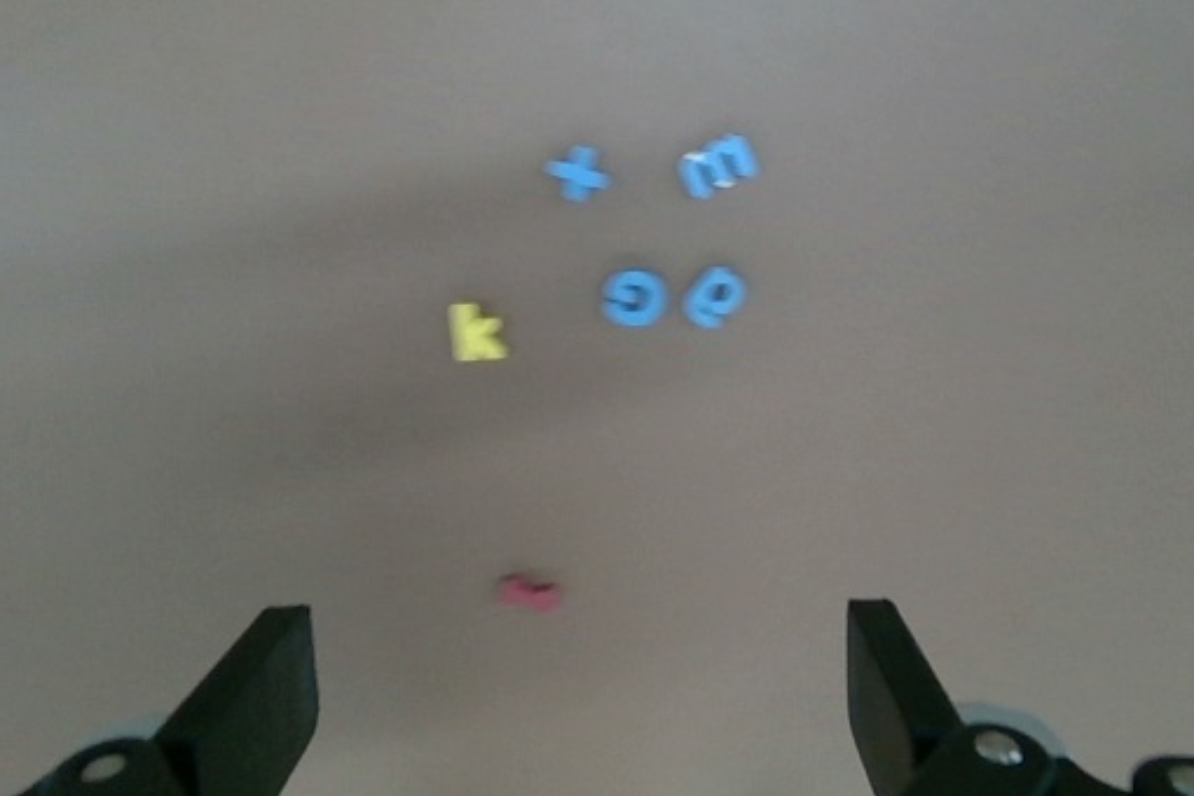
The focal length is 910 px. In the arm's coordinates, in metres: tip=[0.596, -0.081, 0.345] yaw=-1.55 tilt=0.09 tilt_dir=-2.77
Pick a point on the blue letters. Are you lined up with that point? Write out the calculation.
Blue letters: at (698, 176)
Spot straight below the gripper: (594, 273)
Error right in the picture ≈ 0.057 m
Error up in the picture ≈ 0.053 m
Picture right, in the arm's axes = (cos(yaw), sin(yaw)) = (cos(-1.55), sin(-1.55)) = (0.021, -1.000)
Picture up, in the arm's axes = (-sin(yaw), cos(yaw)) = (1.000, 0.021)
Move = error right × picture right + error up × picture up = 0.057 × (0.021, -1.000) + 0.053 × (1.000, 0.021) = (0.054, -0.056) m
New position = tip + move = (0.596, -0.081) + (0.054, -0.056) = (0.650, -0.137) m
Length of the move = √(0.054² + (-0.056)²) = 0.078 m
Lined up (within 0.02 m)? 0.078 ≥ 0.02, so no
